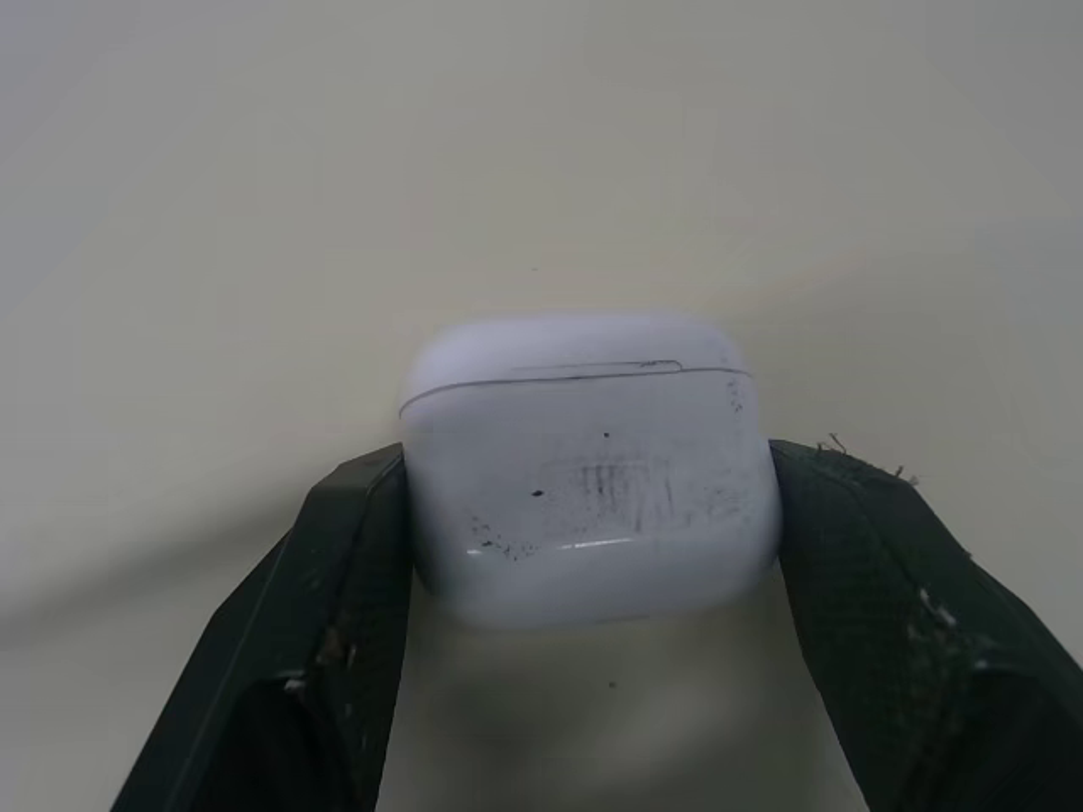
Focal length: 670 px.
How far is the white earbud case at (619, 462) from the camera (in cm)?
9.1
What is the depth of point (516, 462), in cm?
8.5
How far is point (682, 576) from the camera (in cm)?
8.4
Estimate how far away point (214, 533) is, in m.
0.097
